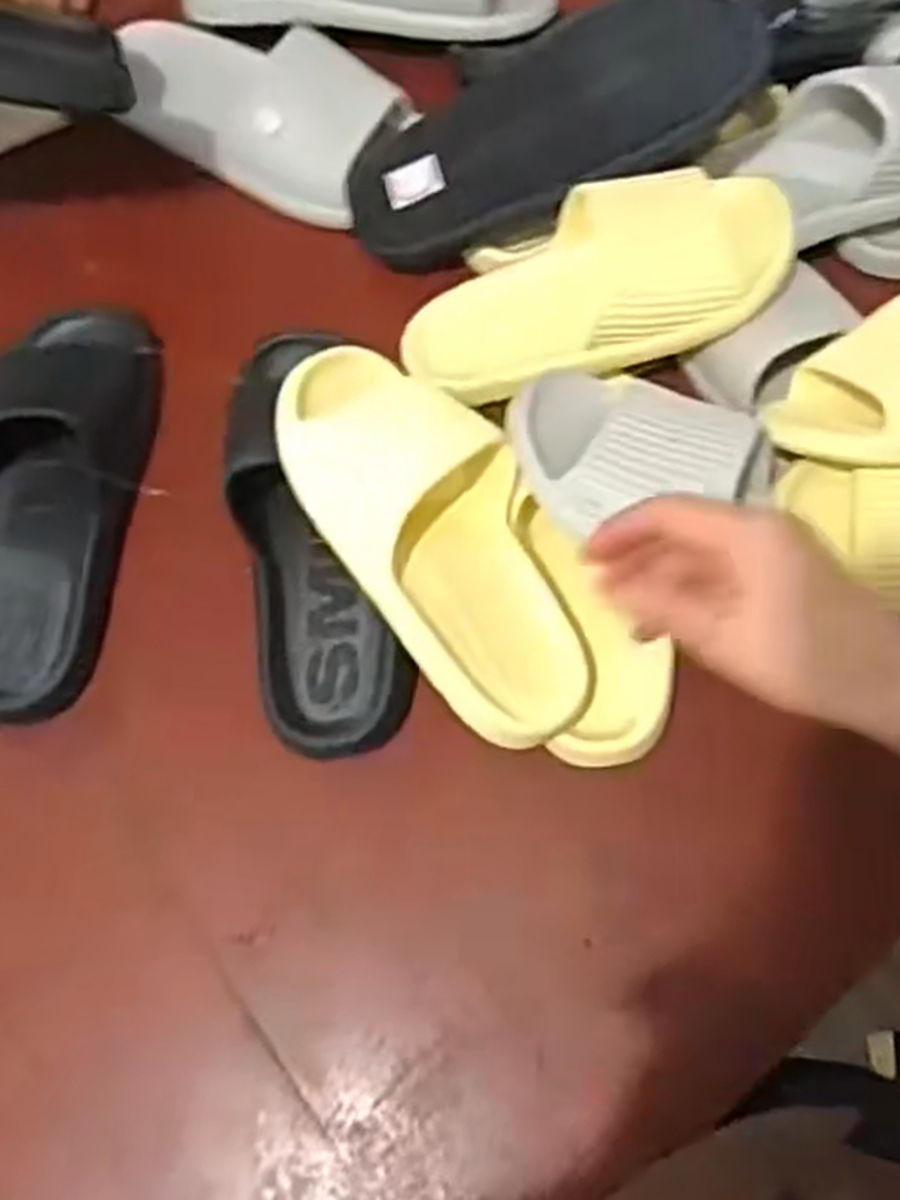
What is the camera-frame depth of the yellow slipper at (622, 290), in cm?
66.3
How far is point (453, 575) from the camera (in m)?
0.58
